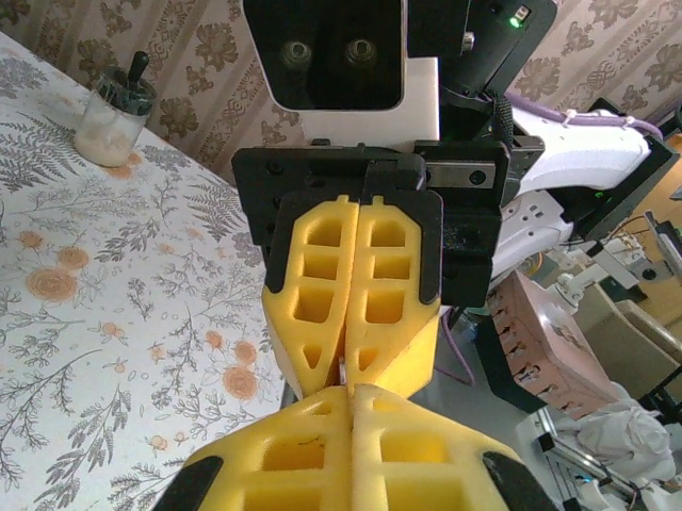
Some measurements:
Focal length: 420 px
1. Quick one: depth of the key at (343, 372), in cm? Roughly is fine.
The depth is 11 centimeters.
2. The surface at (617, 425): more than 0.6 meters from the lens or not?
Yes.
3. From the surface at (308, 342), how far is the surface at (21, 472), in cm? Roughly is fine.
approx 30 centimeters
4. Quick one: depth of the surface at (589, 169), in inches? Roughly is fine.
I'd estimate 14 inches.
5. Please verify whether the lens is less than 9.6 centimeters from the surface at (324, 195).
No.
